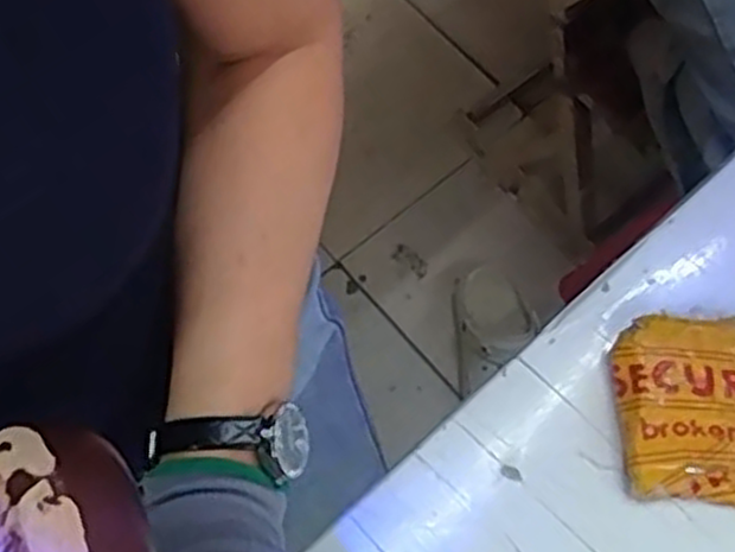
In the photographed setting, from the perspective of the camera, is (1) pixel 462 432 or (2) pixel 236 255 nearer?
(2) pixel 236 255

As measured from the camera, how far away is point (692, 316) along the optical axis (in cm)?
43.9

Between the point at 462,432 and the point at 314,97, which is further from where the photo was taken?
the point at 462,432

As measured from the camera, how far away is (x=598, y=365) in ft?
1.437

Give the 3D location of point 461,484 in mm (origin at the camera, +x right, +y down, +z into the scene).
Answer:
(44, 96, 416)

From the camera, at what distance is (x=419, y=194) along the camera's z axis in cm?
134.6

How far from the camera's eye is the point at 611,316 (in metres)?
0.445

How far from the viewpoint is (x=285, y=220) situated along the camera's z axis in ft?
1.156

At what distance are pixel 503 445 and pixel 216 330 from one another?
6.27 inches

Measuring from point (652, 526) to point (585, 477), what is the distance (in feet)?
0.121

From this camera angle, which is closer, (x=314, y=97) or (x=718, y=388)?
(x=314, y=97)

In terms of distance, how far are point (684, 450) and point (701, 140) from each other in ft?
1.474

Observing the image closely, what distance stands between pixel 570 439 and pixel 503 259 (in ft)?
2.904

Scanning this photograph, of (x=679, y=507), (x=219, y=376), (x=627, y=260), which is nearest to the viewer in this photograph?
(x=219, y=376)

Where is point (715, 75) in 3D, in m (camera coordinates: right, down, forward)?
(0.286, -0.164, 0.706)

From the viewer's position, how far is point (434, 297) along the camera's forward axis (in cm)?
128.1

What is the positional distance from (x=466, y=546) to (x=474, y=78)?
43.86 inches

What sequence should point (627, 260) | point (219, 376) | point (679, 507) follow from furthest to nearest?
point (627, 260)
point (679, 507)
point (219, 376)

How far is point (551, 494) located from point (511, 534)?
27 mm

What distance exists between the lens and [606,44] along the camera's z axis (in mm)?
1033

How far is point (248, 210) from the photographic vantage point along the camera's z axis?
0.346 meters

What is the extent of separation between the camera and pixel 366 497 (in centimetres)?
41.4

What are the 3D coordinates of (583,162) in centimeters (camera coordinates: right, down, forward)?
(29.2, -15.4, 117.2)
